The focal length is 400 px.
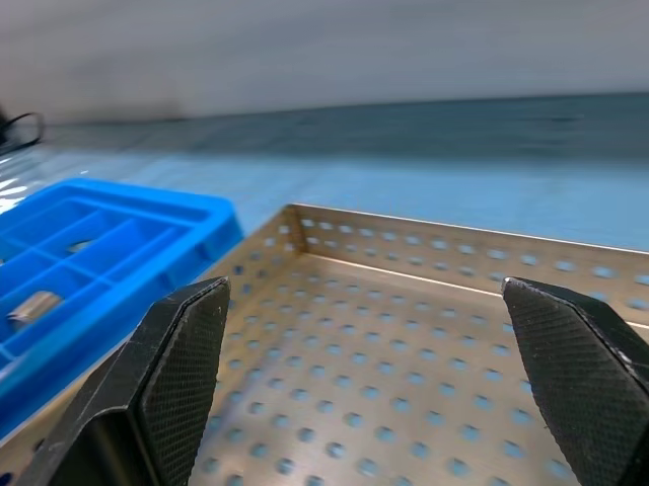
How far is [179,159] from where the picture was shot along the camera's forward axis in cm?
50.9

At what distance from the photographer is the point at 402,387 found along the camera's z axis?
0.18 metres

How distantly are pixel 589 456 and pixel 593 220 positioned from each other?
212mm

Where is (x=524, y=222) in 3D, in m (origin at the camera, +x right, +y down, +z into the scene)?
(0.130, -0.017, 0.249)

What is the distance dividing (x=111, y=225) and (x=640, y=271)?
337 mm

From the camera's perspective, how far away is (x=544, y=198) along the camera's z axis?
0.27 m

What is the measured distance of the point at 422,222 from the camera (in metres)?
0.22

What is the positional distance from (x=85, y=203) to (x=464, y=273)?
30.4 cm

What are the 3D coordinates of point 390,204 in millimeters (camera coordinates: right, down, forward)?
(54, -34, 301)

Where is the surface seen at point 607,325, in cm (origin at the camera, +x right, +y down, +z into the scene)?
(5.1, 1.3, 6.9)

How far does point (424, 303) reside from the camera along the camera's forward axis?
0.704 feet

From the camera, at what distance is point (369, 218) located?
0.769ft

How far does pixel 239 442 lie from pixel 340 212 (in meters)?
0.14

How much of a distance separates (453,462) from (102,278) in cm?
20.8

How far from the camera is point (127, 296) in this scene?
0.18 meters

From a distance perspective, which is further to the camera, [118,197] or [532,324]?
[118,197]

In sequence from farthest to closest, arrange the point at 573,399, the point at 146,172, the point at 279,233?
the point at 146,172
the point at 279,233
the point at 573,399

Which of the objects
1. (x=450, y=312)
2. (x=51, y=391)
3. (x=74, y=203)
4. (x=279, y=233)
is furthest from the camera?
(x=74, y=203)

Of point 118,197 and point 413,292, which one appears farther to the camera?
point 118,197

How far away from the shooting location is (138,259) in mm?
247

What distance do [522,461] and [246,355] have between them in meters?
0.13

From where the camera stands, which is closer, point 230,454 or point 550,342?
point 550,342

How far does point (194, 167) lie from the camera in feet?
1.54
